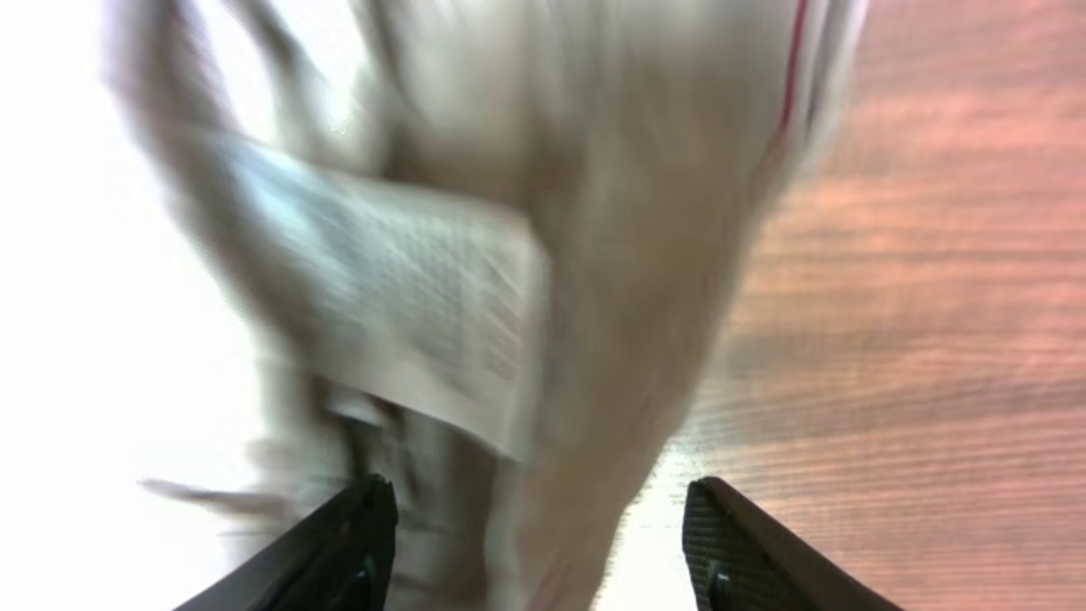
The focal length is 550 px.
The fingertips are 0.06 metres off the table.
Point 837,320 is 0.00 metres above the table.
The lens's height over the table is 0.14 metres.
